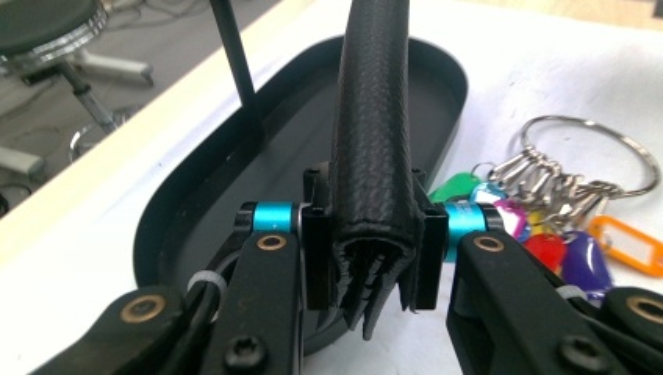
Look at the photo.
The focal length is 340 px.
Query: Say the depth of the tray at 194,211. Report lengths in centimeters. Roughly is fine. (Use "NOT_FOUND" if it's out of view.)
Result: 24 centimetres.
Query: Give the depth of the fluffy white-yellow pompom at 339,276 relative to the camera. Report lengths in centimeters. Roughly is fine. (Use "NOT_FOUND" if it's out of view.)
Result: NOT_FOUND
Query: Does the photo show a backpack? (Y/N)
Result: N.
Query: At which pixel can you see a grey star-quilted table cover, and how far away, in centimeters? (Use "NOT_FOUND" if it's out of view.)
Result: NOT_FOUND
